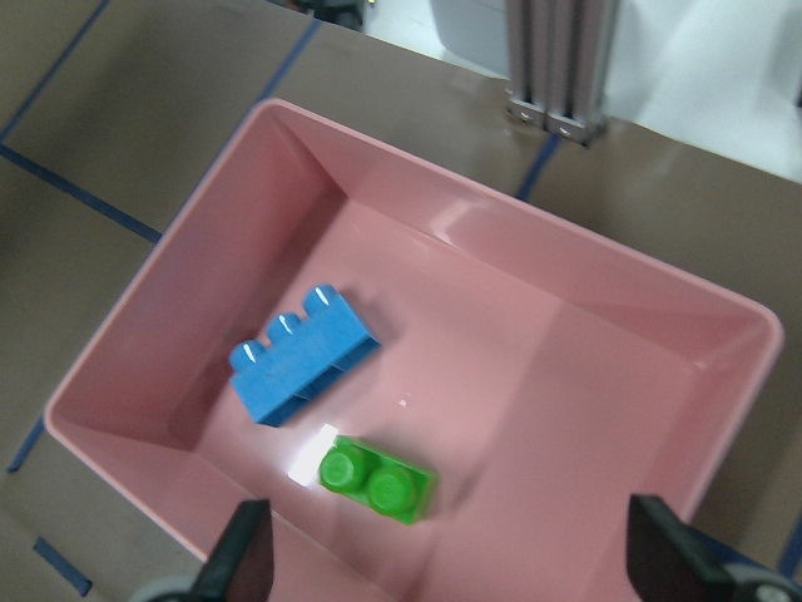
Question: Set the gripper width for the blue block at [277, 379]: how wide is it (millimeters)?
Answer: Approximately 59 millimetres.

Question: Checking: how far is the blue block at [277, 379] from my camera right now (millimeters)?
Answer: Approximately 386 millimetres.

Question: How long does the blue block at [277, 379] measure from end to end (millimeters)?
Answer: Approximately 95 millimetres.

